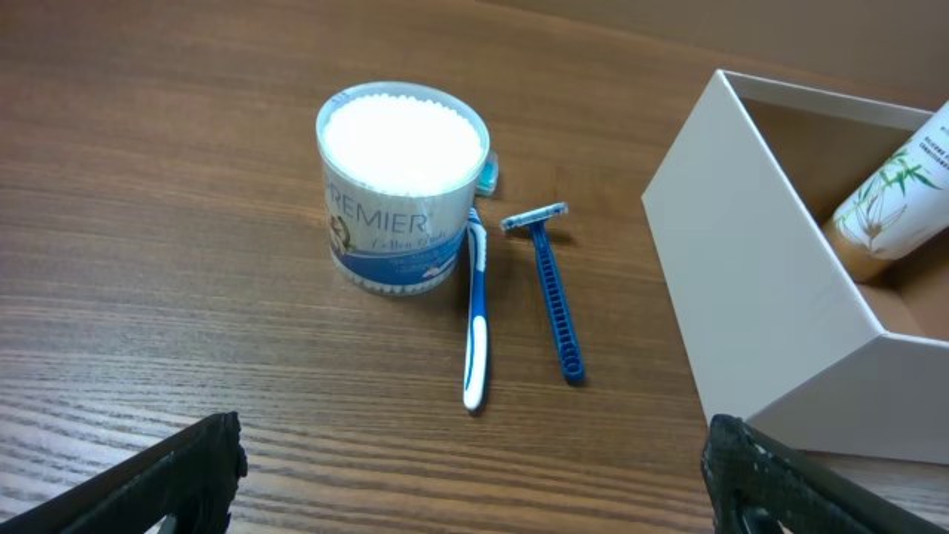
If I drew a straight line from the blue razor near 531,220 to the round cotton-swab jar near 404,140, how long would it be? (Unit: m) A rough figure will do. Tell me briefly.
My estimate is 0.11 m.
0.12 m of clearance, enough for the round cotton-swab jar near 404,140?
yep
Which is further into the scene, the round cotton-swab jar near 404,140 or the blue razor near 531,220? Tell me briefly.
The blue razor is deeper.
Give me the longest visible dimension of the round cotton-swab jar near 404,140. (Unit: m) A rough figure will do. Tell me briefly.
close to 0.11 m
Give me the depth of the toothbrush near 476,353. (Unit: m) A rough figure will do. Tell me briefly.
0.23 m or so.
